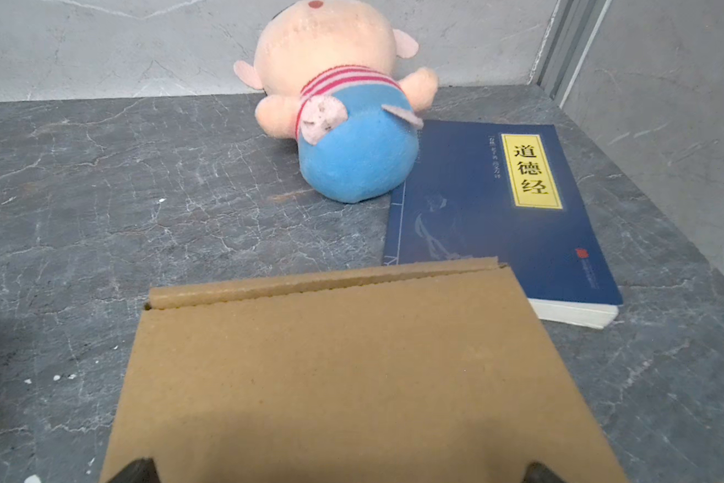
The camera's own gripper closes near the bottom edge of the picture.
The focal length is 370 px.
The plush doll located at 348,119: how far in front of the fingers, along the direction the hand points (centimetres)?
17.7 centimetres.
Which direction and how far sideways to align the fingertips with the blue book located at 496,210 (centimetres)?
11.2 centimetres right.
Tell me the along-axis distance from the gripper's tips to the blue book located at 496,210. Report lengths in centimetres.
17.9 centimetres.
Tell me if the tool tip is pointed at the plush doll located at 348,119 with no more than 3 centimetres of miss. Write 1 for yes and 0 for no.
0
